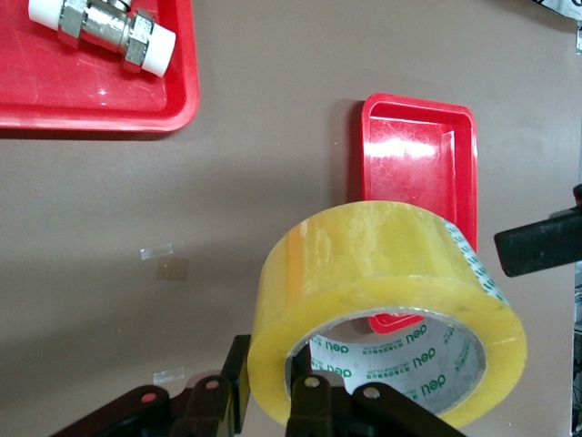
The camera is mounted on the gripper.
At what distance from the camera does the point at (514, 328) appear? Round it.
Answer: 12 cm
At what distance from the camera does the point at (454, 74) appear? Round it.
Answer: 61 cm
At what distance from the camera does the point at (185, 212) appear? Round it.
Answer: 37 cm
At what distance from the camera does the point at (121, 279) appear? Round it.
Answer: 34 cm
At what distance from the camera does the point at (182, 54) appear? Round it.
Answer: 33 cm
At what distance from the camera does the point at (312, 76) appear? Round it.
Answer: 45 cm
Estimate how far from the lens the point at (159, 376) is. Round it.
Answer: 36 cm
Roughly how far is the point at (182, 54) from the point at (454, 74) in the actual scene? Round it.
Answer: 49 cm
